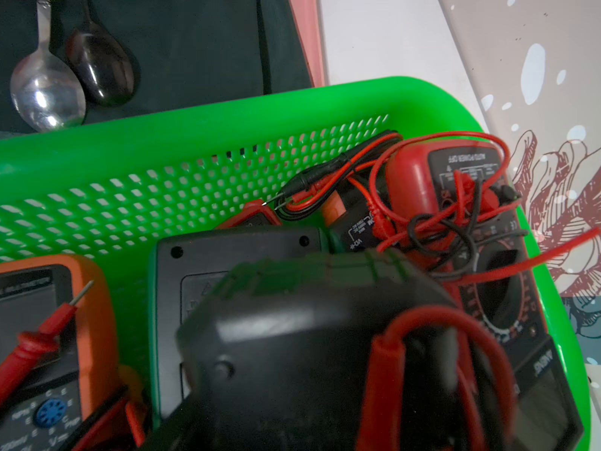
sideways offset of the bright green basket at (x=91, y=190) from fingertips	left: 10.6 cm
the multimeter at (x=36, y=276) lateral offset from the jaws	left: 13.4 cm
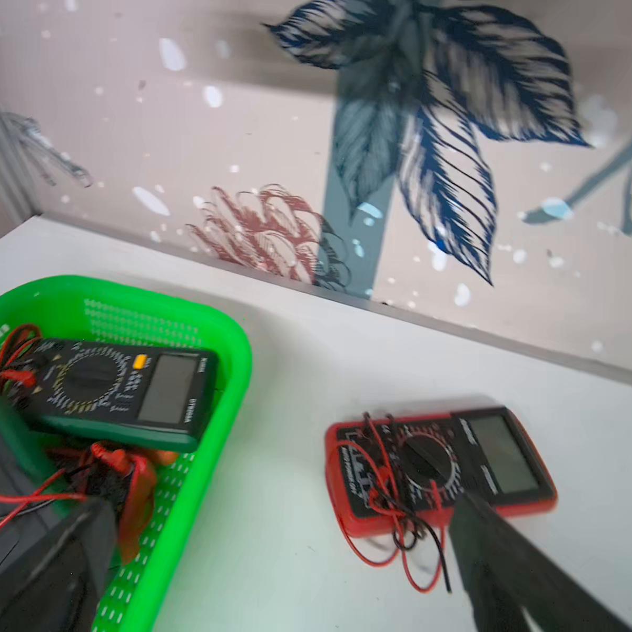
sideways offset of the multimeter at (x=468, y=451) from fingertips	right: 16.6 cm
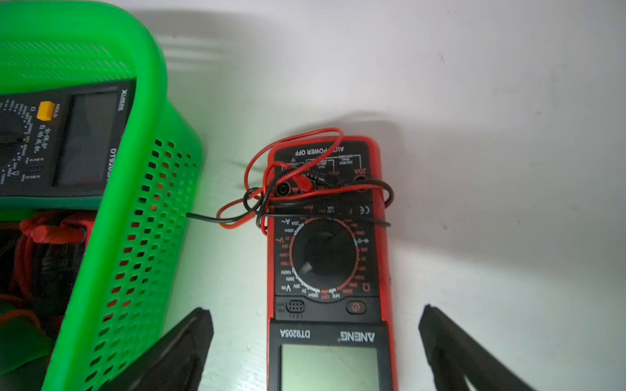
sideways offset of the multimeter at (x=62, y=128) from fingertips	left: 17.2 cm
